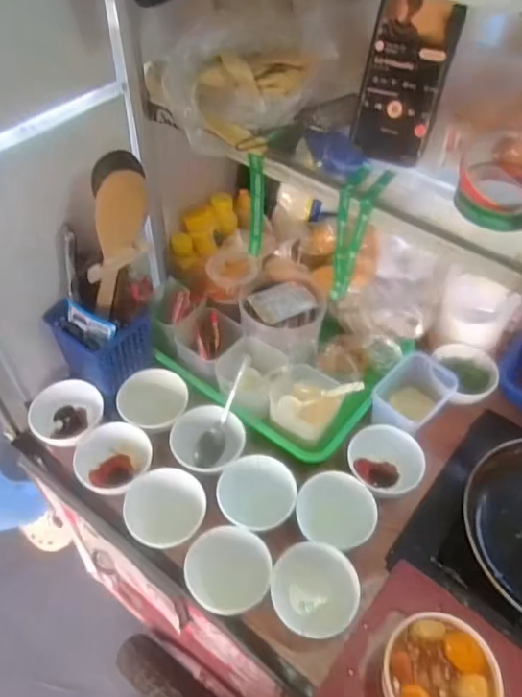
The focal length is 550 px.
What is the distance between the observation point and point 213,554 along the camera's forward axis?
1.989ft

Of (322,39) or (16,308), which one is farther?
(16,308)

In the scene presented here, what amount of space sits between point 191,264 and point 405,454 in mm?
418

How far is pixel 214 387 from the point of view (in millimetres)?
749

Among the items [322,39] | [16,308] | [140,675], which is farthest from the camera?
[140,675]

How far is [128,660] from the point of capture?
104.6 cm

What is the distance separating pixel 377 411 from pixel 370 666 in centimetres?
29.5

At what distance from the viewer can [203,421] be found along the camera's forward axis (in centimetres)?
72.6

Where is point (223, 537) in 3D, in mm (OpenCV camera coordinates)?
(-42, 211, 615)

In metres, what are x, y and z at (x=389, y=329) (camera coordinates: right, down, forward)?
(0.186, -0.027, 0.797)

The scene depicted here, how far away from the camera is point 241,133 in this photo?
1.916 feet

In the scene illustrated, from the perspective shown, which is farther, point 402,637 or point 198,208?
point 198,208

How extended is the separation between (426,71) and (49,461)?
25.12 inches

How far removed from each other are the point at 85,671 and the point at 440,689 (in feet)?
4.552

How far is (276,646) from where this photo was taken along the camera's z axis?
591mm

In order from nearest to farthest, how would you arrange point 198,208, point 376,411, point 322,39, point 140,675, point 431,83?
1. point 431,83
2. point 322,39
3. point 376,411
4. point 198,208
5. point 140,675

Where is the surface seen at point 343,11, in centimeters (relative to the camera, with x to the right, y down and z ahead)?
(9.2, -37.8, 61.6)

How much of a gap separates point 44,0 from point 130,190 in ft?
0.588

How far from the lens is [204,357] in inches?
30.71

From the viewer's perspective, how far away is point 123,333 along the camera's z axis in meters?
0.690

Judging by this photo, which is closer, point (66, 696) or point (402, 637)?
point (402, 637)

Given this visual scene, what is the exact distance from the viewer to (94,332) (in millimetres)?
670

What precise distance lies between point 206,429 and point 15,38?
474mm
